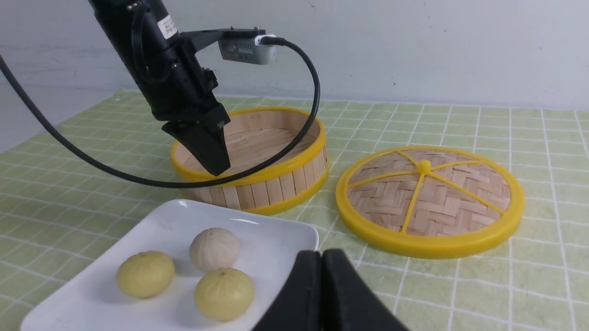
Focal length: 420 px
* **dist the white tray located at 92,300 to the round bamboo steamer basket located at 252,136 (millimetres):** 337
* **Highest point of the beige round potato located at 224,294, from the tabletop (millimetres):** 45
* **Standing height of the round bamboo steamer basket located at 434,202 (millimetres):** 41
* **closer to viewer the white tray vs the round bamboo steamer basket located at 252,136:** white tray
